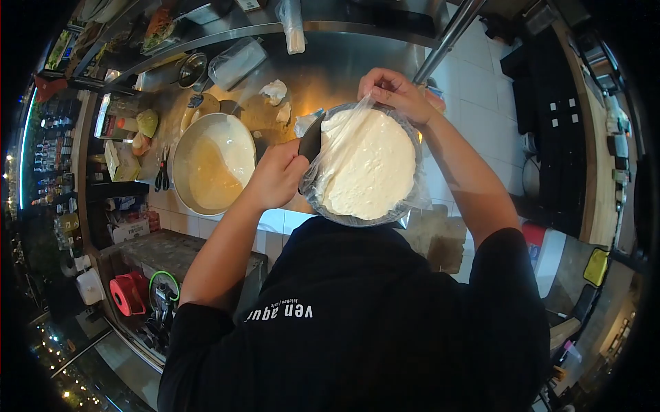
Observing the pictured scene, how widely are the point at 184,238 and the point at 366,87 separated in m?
1.924

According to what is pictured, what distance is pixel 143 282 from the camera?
3.198 feet

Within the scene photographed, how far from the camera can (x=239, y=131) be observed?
24.04 inches

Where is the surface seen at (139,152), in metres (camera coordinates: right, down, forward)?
(-0.898, -0.270, 0.677)

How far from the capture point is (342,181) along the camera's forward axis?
0.338 meters

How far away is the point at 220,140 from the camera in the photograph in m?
0.629

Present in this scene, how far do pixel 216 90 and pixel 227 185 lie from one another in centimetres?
38.4

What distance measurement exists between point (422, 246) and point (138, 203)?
2.610 m

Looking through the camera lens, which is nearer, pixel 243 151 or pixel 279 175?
pixel 279 175

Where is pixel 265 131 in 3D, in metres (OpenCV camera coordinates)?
(-0.209, -0.258, 0.656)

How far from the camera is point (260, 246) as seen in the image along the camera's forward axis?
1.528 metres

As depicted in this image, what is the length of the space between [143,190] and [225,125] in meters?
1.764

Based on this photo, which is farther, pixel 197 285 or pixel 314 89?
pixel 314 89

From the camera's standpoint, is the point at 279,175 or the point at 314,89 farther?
the point at 314,89

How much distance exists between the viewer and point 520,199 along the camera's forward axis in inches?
47.63

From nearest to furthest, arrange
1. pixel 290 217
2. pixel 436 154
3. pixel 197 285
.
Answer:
pixel 197 285 < pixel 436 154 < pixel 290 217

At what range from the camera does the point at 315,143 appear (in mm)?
345

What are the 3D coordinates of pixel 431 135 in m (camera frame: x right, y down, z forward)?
(0.183, -0.129, 0.326)

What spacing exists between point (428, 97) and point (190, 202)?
1095mm

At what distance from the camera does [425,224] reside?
1.360 metres

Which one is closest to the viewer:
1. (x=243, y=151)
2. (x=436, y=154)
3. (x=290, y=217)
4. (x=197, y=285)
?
(x=197, y=285)

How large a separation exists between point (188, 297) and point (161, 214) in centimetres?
198.4

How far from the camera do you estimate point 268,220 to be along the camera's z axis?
1469mm
